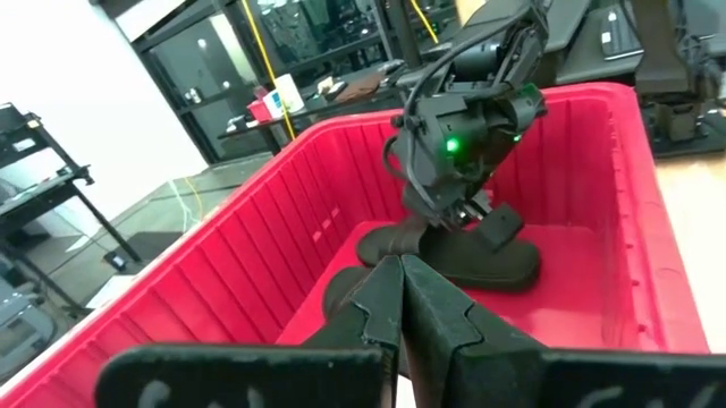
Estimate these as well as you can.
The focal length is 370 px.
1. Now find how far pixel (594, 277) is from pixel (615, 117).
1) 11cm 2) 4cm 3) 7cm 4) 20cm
4
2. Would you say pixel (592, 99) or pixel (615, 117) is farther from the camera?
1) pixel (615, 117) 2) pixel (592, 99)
2
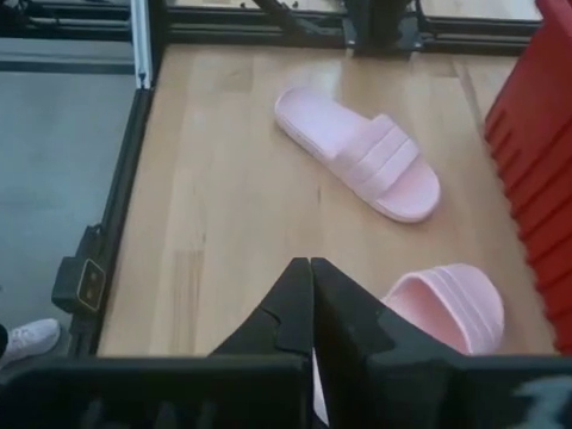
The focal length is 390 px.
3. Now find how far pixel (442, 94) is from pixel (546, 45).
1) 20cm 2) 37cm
1
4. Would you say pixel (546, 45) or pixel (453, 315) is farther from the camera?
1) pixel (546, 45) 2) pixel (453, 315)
1
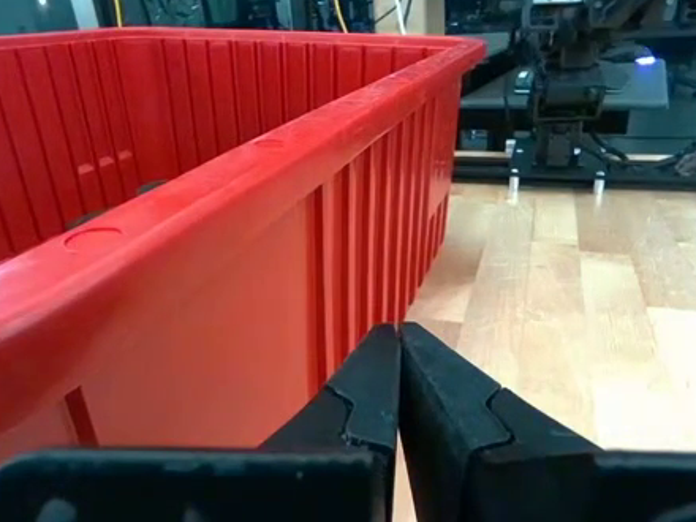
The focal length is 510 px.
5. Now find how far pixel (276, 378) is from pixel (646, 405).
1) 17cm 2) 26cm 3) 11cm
2
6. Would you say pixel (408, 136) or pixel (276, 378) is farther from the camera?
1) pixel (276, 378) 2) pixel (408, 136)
2
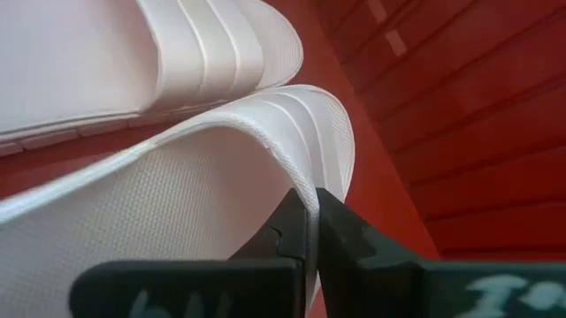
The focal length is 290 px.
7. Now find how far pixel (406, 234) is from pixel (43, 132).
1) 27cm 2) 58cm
1
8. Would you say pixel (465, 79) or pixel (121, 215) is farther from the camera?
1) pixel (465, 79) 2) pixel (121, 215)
1
